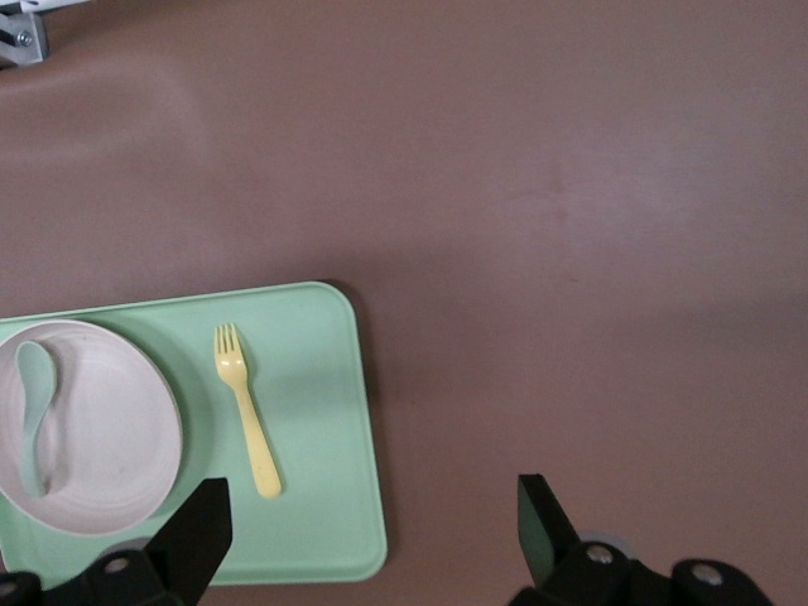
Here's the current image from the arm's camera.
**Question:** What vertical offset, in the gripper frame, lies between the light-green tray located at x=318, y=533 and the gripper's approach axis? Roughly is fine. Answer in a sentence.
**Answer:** Offset is 18 centimeters down.

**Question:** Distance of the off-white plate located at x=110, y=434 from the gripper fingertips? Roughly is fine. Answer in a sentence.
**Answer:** The gap is 39 centimeters.

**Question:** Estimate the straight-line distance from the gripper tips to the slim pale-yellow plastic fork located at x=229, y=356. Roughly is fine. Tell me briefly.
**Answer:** Close to 29 centimeters.

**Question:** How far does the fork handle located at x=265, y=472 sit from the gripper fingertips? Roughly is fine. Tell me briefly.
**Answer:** Approximately 31 centimeters.

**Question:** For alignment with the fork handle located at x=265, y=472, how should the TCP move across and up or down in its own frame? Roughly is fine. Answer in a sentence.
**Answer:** To line the gripper up with the fork handle located at x=265, y=472 in its own frame, it should move 11 centimeters left and 12 centimeters down.

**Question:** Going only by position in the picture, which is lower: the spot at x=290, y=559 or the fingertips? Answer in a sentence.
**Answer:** In the picture, the spot at x=290, y=559 appears lower than the fingertips.

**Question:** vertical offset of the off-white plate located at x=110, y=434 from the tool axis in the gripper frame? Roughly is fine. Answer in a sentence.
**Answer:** For the arm to point straight at the off-white plate located at x=110, y=434, its up/down shift in the tool frame is 9 centimeters down.

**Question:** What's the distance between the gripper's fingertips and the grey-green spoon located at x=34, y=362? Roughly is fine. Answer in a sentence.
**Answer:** The fingertips are 41 centimeters from the grey-green spoon located at x=34, y=362.

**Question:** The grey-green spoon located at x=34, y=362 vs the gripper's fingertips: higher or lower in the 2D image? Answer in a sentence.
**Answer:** The grey-green spoon located at x=34, y=362 is higher in the 2D image.

